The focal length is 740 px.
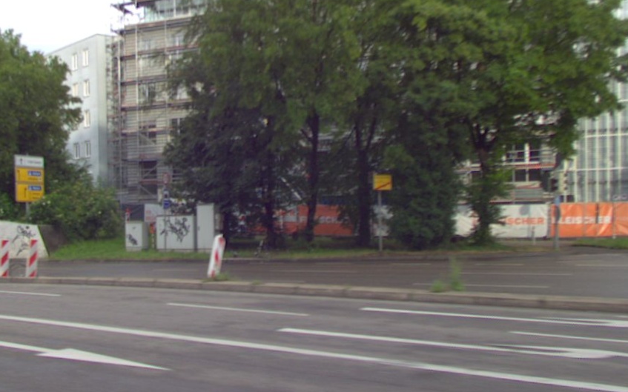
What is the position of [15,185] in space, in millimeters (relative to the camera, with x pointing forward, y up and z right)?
(37211, 591, -15737)

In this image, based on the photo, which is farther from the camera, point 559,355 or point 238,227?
point 238,227

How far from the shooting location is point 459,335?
906 cm

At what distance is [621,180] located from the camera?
4901 cm

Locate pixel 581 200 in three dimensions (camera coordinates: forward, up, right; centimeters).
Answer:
(4946, -33, 1620)

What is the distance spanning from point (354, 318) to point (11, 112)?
33.3m

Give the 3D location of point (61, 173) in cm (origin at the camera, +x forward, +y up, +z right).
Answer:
(4623, 152, -1642)

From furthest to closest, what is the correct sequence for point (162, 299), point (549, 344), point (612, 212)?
point (612, 212)
point (162, 299)
point (549, 344)

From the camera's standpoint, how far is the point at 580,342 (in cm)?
863

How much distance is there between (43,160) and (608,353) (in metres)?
36.1

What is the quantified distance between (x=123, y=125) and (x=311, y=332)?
179 feet

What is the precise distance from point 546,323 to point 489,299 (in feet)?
8.06

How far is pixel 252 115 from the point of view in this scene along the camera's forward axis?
1211 inches

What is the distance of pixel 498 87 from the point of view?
34.8m

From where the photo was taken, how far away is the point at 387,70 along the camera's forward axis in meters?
29.0

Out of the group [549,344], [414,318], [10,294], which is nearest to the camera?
[549,344]

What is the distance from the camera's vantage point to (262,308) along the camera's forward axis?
37.8 ft

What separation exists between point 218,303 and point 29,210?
28.1 meters

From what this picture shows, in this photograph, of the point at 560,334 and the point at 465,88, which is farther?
the point at 465,88

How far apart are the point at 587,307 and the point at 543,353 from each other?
4.39 metres

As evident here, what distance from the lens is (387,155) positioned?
31664 mm

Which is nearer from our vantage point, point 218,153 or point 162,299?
point 162,299

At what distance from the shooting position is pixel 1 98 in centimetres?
3898
